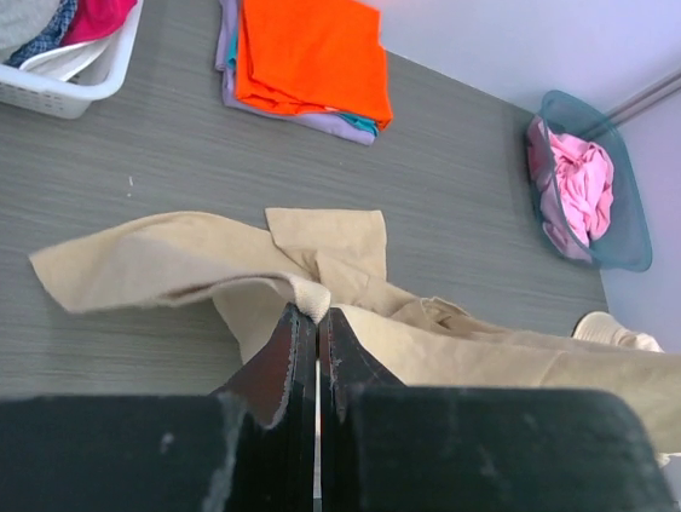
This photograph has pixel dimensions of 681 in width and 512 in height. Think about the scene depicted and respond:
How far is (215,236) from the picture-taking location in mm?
552

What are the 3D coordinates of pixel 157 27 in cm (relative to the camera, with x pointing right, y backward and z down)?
(-24.1, -61.2, -30.2)

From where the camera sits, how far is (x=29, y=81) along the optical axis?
403 millimetres

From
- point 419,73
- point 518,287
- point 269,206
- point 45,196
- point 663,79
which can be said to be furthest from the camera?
point 663,79

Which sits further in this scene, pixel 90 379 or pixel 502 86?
pixel 502 86

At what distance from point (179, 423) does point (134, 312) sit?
49.6 centimetres

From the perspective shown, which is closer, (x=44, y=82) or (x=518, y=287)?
(x=44, y=82)

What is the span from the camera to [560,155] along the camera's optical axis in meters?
0.926

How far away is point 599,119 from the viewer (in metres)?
1.005

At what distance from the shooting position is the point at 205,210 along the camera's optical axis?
22.06 inches

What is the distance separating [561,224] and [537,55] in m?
0.308

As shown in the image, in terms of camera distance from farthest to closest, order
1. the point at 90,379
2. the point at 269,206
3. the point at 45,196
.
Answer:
the point at 269,206, the point at 45,196, the point at 90,379

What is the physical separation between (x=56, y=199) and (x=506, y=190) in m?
0.713

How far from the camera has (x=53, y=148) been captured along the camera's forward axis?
0.495 meters

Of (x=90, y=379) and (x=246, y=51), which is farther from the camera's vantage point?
(x=246, y=51)

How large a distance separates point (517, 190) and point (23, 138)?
77.2 cm

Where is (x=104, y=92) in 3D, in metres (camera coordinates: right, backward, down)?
(-0.222, -0.436, -0.154)

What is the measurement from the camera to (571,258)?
887 mm

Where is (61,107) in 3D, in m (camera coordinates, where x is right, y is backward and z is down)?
(-0.286, -0.472, -0.153)

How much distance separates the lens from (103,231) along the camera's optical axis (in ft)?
1.601

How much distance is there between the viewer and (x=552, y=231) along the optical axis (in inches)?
34.17

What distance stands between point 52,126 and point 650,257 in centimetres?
98.3

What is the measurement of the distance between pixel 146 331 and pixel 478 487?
50.3 cm
